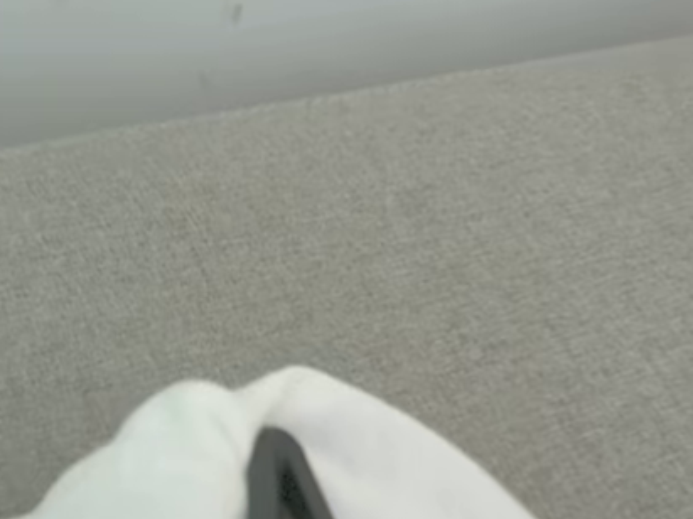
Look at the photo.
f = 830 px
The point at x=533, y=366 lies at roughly twenty-four centimetres from the camera.
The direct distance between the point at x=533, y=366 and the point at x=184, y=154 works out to twelve centimetres.
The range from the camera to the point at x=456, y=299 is twenty-four centimetres.
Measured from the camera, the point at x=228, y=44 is forty-four centimetres away.
